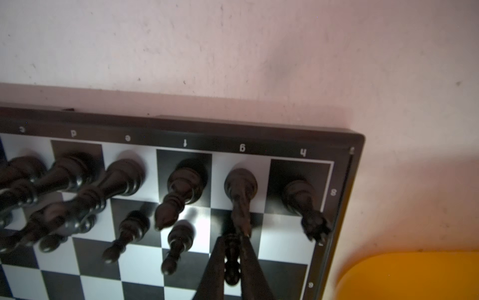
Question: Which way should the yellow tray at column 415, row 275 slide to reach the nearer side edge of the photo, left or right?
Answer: right

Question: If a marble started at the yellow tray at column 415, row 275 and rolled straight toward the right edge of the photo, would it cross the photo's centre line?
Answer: no

